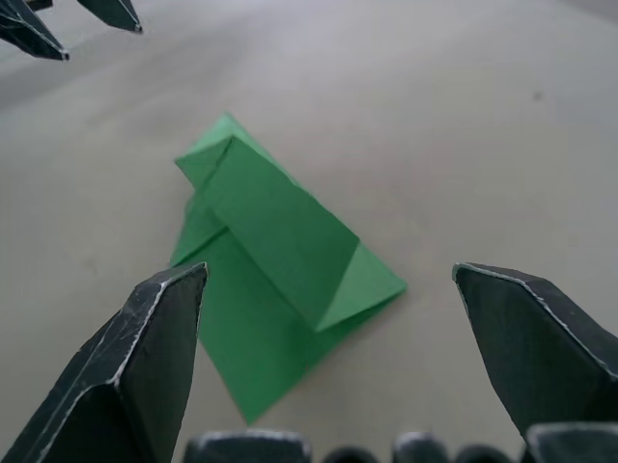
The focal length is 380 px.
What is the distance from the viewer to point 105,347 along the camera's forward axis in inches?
2.43

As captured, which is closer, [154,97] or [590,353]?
[590,353]

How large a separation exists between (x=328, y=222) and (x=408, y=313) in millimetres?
51

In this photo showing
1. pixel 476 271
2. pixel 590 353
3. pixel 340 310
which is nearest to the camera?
pixel 590 353

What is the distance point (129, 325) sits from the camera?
6.5cm

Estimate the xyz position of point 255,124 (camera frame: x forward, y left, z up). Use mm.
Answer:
(218, 31, 59)

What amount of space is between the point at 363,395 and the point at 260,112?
6.51 inches

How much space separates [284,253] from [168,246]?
0.063 m

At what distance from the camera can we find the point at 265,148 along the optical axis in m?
0.205

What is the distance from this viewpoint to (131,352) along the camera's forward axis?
6.0 cm

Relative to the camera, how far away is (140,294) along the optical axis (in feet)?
0.240

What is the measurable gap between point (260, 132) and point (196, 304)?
0.449 feet

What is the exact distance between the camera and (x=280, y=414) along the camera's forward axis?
5.02 inches

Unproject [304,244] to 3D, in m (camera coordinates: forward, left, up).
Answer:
(0.160, 0.002, -0.007)

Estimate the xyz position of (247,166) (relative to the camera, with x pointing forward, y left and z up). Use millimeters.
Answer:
(187, 31, 31)

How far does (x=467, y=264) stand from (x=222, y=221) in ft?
0.370

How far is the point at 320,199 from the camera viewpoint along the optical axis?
0.177 m

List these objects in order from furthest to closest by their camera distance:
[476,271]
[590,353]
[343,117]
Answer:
[343,117]
[476,271]
[590,353]

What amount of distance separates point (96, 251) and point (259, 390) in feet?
0.389

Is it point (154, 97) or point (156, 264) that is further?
point (154, 97)

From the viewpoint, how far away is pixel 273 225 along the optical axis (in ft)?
0.551

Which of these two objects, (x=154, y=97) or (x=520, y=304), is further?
(x=154, y=97)

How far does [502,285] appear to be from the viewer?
8.1 cm
